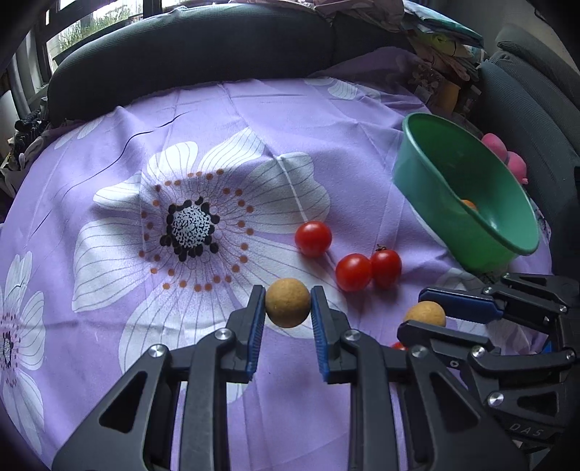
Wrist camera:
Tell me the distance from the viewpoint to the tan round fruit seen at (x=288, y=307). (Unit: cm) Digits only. 11
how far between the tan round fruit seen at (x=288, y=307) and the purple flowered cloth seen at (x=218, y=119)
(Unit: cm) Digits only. 27
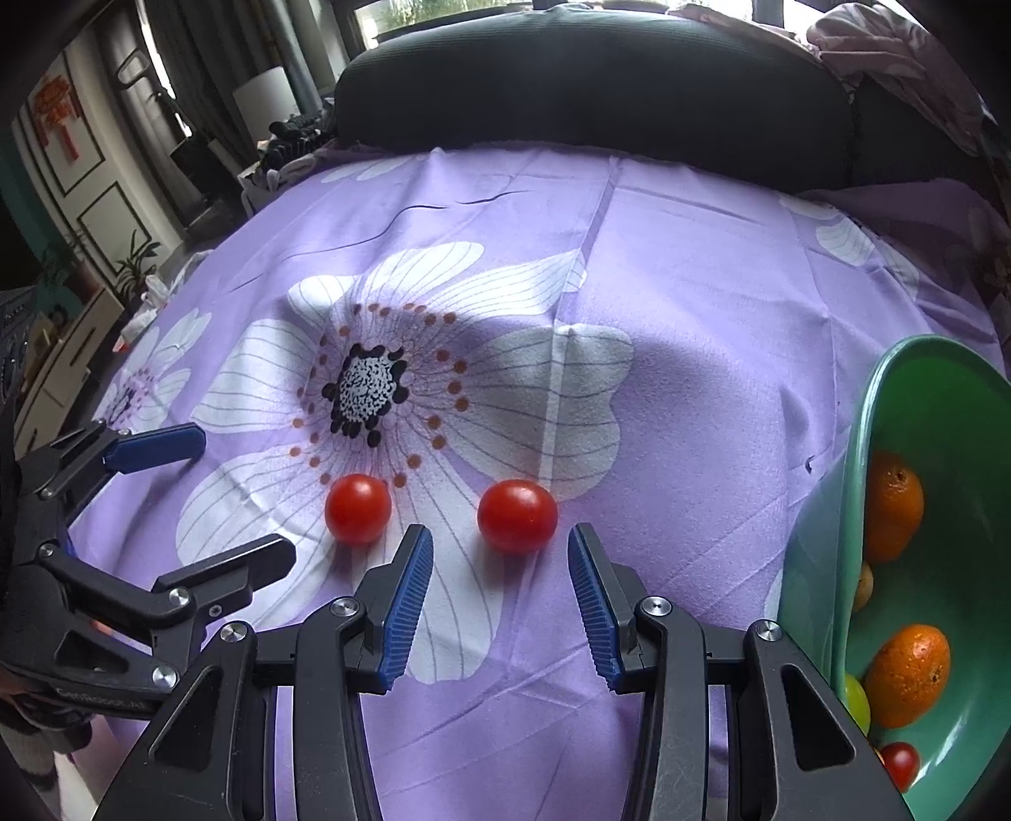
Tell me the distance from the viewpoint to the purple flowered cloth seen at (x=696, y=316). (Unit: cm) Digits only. 17
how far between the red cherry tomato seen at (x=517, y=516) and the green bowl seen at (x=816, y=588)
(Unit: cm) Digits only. 10
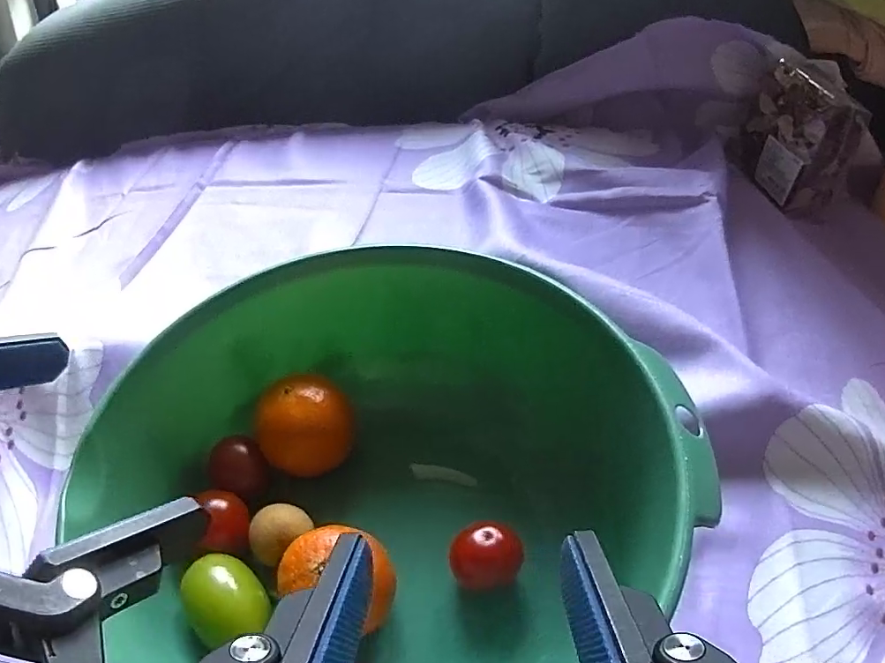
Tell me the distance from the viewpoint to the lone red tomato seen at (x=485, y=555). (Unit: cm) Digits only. 19
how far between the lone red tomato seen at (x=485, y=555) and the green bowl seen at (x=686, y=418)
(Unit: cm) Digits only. 8
